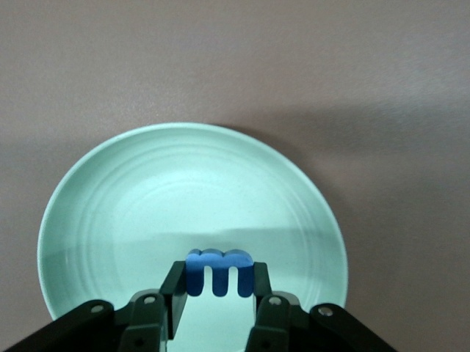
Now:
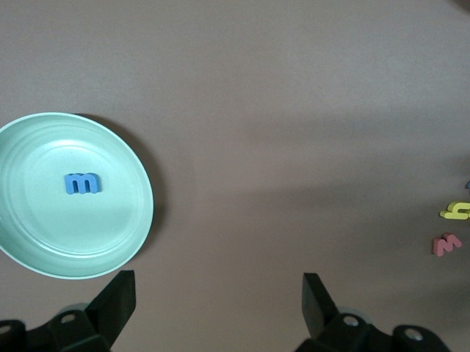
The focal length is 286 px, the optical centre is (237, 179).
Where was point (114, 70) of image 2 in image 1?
[277, 45]
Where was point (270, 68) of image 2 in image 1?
out of view
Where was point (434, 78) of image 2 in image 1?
out of view
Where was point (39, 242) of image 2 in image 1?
hidden
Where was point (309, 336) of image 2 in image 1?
on the gripper
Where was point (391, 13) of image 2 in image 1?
out of view
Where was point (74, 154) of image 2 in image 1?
[198, 194]
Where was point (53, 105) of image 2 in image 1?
[165, 110]
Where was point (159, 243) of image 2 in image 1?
hidden
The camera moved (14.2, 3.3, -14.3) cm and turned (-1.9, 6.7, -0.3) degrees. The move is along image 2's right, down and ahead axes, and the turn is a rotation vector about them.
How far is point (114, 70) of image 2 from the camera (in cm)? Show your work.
Same point in image 1: (277, 45)
Lens distortion: small
Without the rotation = (277, 45) rotated by (1.9, -6.7, 0.3) degrees = (244, 35)
Shift in x = 244 - 114 = 130 px
Pixels from centre = 244 - 237 = 7 px
Depth = (focal length * move right - pixels from centre * move ahead) / shift = (286 * 14.2 - 7 * (-14.3)) / 130 = (4061.2 - (-100.1)) / 130 = 4161.3 / 130 = 32.0 cm
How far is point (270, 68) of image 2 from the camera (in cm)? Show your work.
Same point in image 1: out of view, so can't triangulate
Depth by eye ~ 32.6 cm
